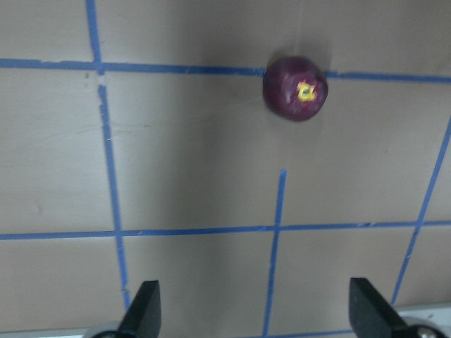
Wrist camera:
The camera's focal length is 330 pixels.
Query: How far must the jaws travel forward to reach the level of the maroon apple at (294, 84)? No need to be exact.
Result: Approximately 8 in
Query: wrist view, how much up or down to line the jaws with the maroon apple at (294, 84)? No need to be exact.
Result: Up: 5 in
Query: Gripper needs to go left or right to reach the maroon apple at (294, 84)?
Result: Right
